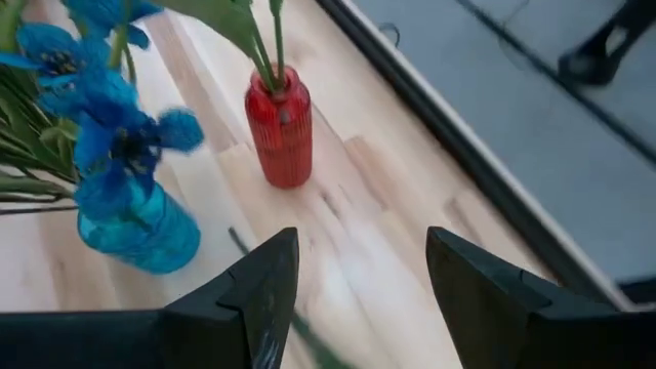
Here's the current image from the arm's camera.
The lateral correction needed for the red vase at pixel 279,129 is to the left.
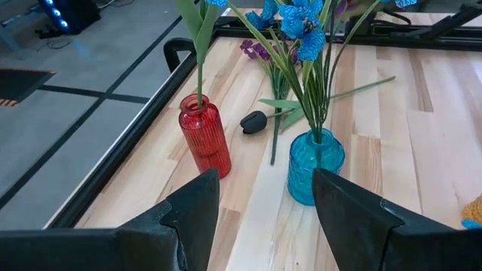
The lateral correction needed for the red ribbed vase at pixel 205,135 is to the left.
